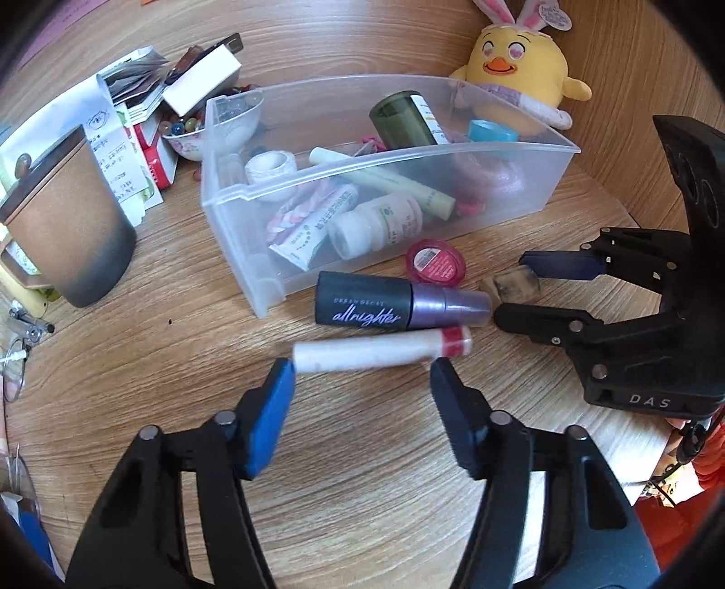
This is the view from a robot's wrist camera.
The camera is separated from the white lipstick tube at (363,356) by 0.118 m.
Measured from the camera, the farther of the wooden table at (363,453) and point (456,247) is point (456,247).
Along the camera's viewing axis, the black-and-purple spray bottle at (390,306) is 0.123 m out.
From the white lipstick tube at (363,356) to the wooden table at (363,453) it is 0.044 m.
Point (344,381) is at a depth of 0.127 m.
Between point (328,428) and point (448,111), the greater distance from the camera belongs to point (448,111).
